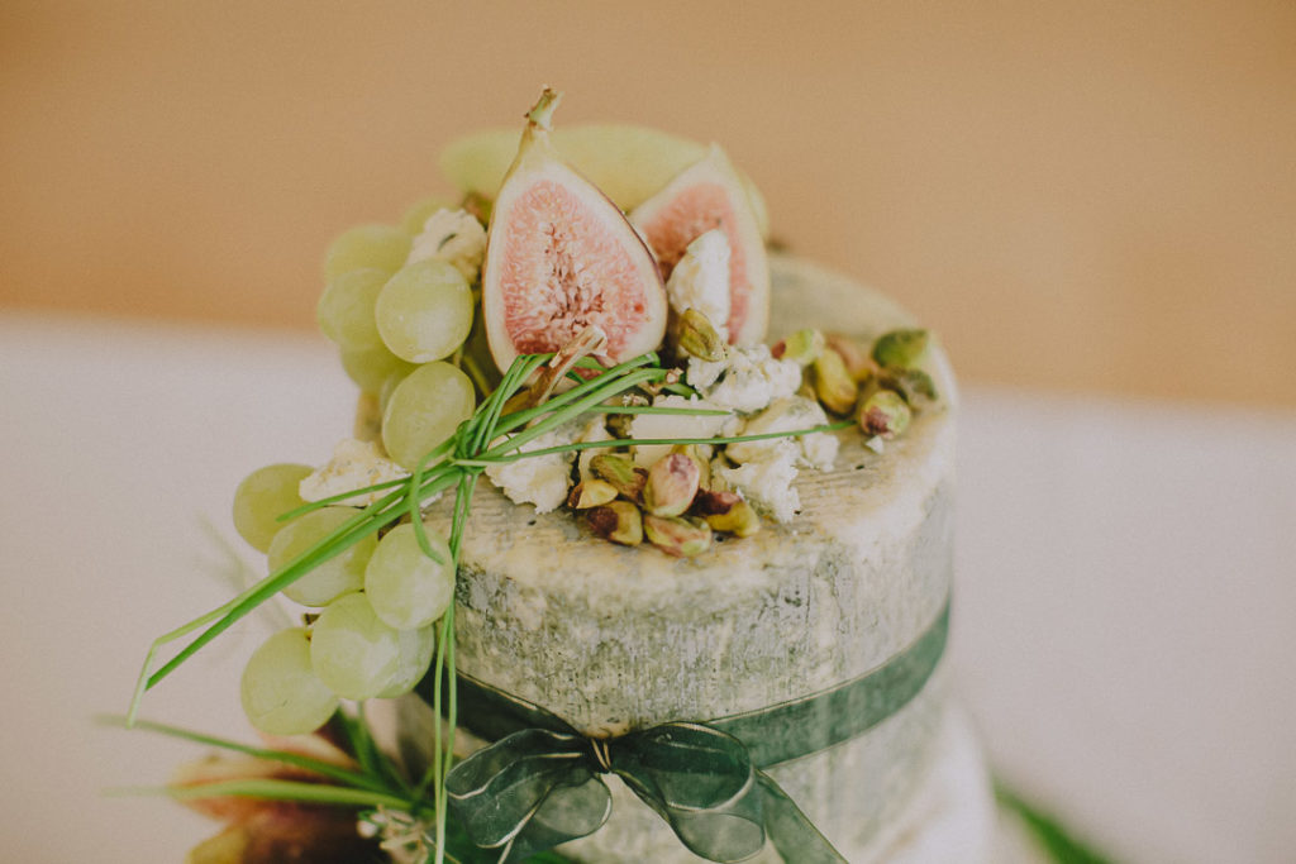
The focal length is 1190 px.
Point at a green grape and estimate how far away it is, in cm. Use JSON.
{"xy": [425, 413], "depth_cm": 23.7}
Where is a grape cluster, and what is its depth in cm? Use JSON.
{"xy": [392, 566], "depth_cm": 22.0}
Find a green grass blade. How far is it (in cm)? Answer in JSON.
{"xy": [256, 753], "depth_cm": 27.0}
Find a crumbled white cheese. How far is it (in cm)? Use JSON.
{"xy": [704, 280], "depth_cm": 24.3}
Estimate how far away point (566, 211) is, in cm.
24.5
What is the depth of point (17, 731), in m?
0.351
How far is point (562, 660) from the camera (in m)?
0.235
